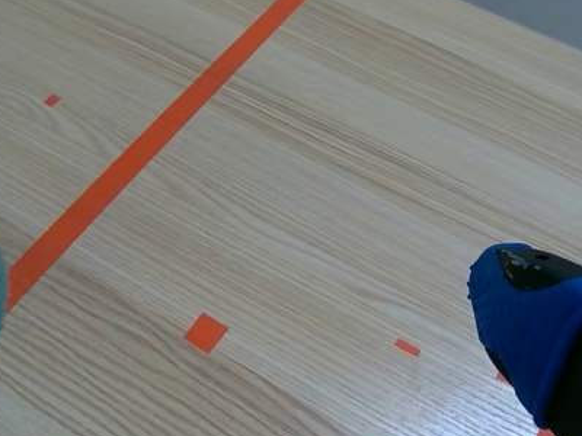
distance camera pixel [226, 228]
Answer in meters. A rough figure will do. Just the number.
0.37
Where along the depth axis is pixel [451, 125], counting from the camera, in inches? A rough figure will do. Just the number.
17
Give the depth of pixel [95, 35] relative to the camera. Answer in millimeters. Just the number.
461
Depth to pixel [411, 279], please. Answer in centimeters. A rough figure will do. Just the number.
37
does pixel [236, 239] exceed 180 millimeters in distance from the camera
Yes
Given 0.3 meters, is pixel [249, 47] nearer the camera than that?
No
